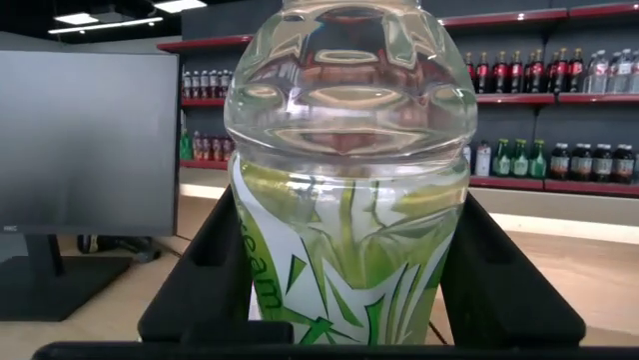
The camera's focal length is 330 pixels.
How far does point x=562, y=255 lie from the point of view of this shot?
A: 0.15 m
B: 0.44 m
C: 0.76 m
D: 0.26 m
B: 0.44 m

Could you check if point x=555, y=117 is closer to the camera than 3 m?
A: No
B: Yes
B: Yes

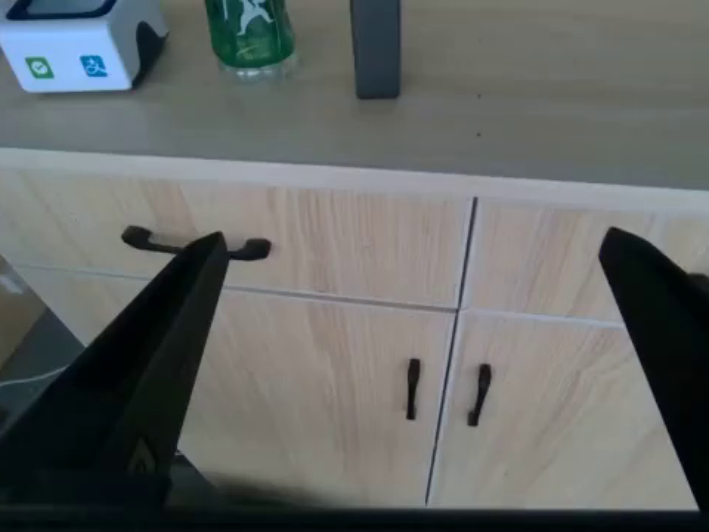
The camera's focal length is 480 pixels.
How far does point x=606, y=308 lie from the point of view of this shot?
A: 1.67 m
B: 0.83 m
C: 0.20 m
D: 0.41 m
D: 0.41 m

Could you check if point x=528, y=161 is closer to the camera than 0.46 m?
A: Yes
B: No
A: Yes

